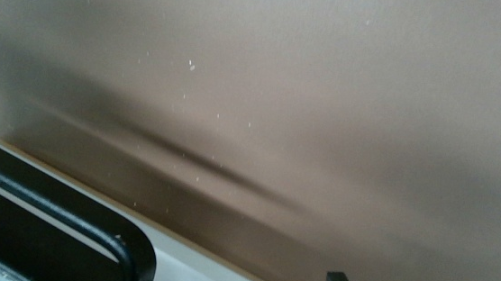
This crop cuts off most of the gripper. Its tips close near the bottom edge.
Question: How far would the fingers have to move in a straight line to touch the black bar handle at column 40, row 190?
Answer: 8.9 cm

